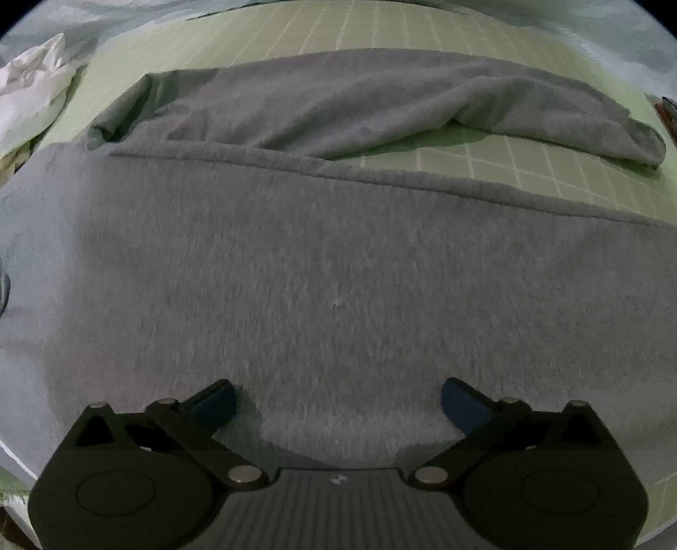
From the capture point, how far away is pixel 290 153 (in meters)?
0.181

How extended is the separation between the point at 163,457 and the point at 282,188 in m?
0.155

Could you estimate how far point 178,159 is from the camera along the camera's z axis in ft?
0.619

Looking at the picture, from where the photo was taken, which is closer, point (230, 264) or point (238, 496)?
point (238, 496)

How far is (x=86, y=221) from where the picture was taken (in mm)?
176

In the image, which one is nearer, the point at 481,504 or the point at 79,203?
the point at 481,504

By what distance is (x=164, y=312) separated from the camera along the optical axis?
15.0 cm

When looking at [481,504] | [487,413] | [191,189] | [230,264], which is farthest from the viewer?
[191,189]

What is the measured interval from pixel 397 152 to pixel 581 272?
0.142 metres

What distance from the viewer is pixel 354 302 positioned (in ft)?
0.486

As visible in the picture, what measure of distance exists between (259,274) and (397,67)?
9.10 inches

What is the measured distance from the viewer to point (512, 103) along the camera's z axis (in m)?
0.188

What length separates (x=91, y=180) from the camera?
7.57 inches

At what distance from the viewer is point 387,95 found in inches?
8.01

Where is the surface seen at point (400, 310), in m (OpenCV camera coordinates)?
(0.031, 0.003, 0.146)

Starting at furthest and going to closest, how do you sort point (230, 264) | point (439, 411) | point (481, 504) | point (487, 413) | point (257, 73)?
point (257, 73), point (230, 264), point (439, 411), point (487, 413), point (481, 504)

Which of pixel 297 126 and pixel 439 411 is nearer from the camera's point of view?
pixel 439 411

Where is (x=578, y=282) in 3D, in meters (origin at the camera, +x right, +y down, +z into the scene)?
(0.146, -0.012, 0.147)

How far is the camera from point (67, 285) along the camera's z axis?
0.160 metres

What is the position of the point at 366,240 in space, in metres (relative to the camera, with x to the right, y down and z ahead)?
(0.016, -0.032, 0.159)

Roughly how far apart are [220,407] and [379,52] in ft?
1.074

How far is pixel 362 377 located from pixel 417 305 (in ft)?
0.141

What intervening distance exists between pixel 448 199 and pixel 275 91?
17.2 cm
